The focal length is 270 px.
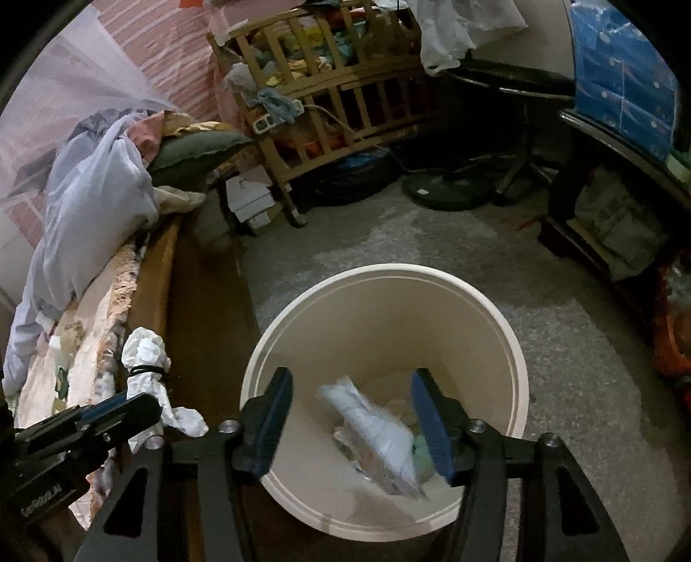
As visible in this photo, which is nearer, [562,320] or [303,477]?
[303,477]

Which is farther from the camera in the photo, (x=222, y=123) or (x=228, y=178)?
(x=228, y=178)

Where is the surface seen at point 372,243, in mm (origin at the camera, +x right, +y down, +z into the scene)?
(80, -202, 843)

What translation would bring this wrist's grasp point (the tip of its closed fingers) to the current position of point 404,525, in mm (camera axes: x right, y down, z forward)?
(40, 123, 12)

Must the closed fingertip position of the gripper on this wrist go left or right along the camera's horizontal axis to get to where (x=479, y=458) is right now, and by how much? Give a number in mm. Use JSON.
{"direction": "right", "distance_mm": 36}

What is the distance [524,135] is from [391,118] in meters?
0.515

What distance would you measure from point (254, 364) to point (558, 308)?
700mm

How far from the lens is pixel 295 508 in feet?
0.539

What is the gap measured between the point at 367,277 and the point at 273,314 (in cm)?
55.0

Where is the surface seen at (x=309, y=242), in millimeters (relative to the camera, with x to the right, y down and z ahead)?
(-137, -226, 927)

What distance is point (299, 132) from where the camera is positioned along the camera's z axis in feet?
2.509

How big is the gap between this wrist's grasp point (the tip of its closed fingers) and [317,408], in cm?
24.9

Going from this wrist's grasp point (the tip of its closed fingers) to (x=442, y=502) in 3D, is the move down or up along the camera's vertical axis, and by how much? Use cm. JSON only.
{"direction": "down", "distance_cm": 11.5}

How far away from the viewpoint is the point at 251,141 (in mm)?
417

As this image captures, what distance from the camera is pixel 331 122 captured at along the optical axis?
0.770 meters

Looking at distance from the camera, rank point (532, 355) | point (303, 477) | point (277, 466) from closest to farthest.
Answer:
point (277, 466) → point (303, 477) → point (532, 355)

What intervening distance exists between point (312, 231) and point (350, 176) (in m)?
0.252

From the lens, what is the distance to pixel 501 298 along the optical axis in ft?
1.980

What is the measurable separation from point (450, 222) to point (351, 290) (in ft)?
2.190

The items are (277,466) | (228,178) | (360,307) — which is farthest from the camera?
(228,178)

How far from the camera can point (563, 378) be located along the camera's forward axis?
17.19 inches

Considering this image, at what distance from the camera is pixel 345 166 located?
89.1 cm

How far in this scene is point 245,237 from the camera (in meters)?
1.052

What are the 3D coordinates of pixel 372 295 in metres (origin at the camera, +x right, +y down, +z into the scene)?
(0.027, -0.013, 0.300)

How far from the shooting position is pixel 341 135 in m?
0.816

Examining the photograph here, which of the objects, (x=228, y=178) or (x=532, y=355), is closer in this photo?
(x=532, y=355)

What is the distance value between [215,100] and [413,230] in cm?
122.7
